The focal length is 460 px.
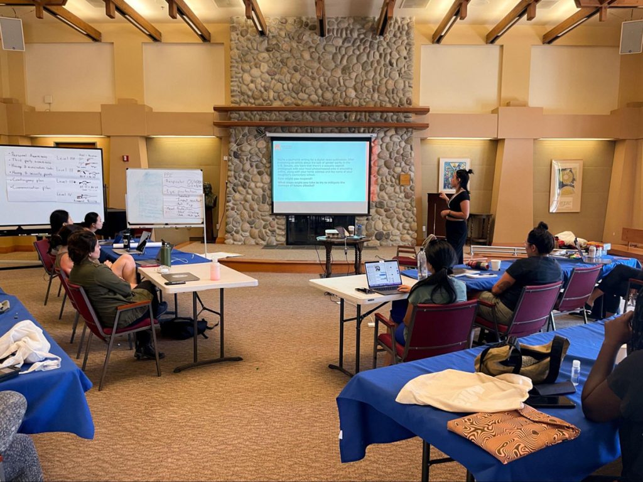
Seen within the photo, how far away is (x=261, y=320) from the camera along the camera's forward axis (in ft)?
16.0

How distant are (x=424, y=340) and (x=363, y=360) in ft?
3.83

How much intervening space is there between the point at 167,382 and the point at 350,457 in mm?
1916

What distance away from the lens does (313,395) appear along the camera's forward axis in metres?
3.13

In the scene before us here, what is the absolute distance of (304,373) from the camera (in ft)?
11.5

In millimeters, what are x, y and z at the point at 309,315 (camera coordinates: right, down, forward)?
(-128, 818, 5090)

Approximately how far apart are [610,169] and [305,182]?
21.5ft

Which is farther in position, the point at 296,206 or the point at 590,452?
the point at 296,206

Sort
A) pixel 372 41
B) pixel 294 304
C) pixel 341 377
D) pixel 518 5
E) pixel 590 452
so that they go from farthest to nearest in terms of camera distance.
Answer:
pixel 372 41 → pixel 518 5 → pixel 294 304 → pixel 341 377 → pixel 590 452

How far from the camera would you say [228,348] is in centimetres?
404

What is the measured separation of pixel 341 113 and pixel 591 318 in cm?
606

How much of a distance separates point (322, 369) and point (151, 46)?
863 centimetres

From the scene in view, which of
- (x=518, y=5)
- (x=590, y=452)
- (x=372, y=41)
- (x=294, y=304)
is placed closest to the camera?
(x=590, y=452)

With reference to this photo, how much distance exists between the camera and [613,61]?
31.5 ft

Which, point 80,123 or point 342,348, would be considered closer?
point 342,348

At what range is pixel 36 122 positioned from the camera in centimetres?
934

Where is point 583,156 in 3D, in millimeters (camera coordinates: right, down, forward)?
(5593, -1802, 9875)

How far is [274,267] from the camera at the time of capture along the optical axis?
7539 mm

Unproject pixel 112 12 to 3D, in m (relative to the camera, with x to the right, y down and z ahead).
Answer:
(-3.38, -3.69, 7.48)

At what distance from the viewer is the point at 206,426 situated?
2709 millimetres

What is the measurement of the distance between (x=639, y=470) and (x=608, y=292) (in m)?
3.70

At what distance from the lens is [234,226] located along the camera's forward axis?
9.59 metres
